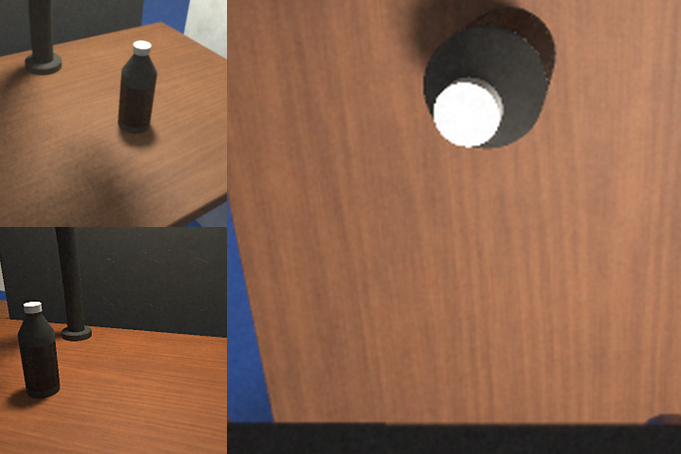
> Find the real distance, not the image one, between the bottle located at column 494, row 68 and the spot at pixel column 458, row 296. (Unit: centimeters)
26.5
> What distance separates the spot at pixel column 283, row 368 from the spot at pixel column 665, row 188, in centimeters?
35.9
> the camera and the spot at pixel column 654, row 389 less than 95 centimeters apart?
Yep
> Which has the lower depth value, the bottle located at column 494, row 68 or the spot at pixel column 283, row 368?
bottle located at column 494, row 68
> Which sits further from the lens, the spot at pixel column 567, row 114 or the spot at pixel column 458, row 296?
spot at pixel column 458, row 296
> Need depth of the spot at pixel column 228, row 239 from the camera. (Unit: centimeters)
157.8
